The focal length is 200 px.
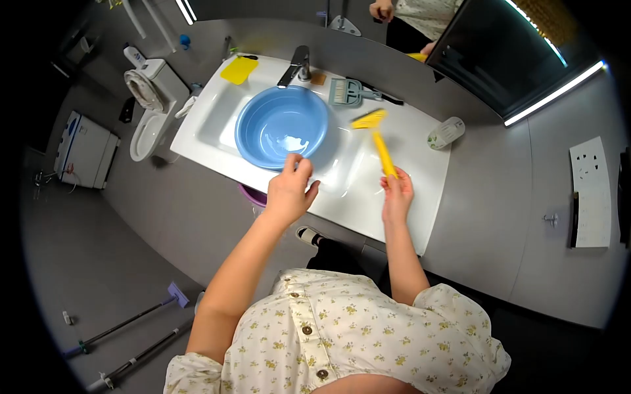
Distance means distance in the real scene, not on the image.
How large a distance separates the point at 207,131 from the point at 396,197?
29.16 inches

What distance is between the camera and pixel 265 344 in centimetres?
18.5

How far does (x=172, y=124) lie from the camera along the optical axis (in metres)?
1.188

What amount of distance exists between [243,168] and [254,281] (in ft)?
1.362

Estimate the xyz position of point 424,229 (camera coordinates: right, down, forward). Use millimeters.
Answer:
(325, 101, 608)

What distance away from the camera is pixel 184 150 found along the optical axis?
1.949ft

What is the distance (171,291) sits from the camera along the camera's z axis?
3.036 ft

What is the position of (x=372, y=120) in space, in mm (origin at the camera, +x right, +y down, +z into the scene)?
(115, -194, 463)

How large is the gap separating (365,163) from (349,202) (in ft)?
0.476

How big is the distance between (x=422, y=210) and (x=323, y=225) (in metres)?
0.789

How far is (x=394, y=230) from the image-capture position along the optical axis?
0.419m

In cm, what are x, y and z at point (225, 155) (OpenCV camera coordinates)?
(-34.5, -15.1, 62.6)

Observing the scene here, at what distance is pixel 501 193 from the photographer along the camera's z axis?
44.1 centimetres

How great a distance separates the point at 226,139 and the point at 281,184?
0.585 metres

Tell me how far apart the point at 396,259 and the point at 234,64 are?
896 mm

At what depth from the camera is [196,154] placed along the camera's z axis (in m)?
0.602

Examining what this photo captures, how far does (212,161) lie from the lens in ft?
1.980

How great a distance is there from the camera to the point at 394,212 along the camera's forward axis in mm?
422
